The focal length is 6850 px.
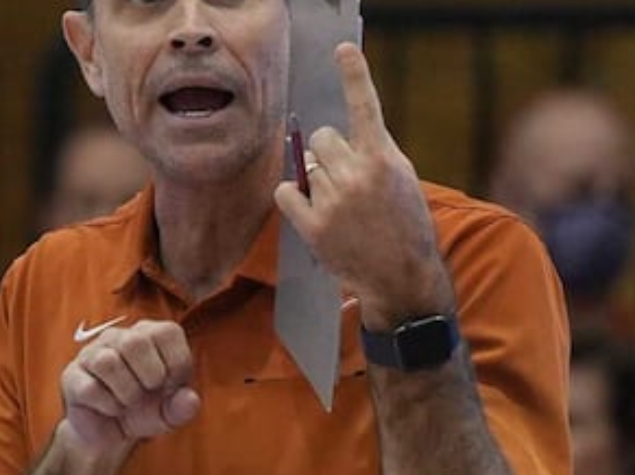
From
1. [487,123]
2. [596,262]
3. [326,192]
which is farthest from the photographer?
[487,123]

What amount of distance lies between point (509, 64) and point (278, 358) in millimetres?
10258

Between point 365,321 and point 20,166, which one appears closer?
point 365,321

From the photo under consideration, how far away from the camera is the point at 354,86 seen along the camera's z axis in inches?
223

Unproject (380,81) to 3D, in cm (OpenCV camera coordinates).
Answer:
(14, -34, 1504)

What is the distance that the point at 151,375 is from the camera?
5.74m

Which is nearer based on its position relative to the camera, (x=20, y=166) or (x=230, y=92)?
(x=230, y=92)

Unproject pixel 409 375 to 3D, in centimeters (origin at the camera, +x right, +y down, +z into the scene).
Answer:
(8, 11, 568)

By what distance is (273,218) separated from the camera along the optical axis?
6239 mm

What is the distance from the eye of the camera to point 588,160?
12891 millimetres

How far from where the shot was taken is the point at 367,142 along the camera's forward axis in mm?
5646

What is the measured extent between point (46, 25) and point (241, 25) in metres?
10.6

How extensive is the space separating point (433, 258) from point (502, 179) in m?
7.42

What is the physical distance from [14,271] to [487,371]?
0.56 m

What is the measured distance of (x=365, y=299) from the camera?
18.6ft

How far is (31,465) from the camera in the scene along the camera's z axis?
6156 millimetres

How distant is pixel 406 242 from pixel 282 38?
0.38 meters

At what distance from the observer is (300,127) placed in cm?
586

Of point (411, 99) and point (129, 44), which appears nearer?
point (129, 44)

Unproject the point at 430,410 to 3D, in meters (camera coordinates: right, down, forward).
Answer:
(0.09, 0.14, 5.69)

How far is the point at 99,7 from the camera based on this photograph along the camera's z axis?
6.14 meters

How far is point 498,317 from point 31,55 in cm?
1049

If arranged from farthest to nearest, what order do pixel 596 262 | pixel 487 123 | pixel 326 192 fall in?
pixel 487 123, pixel 596 262, pixel 326 192
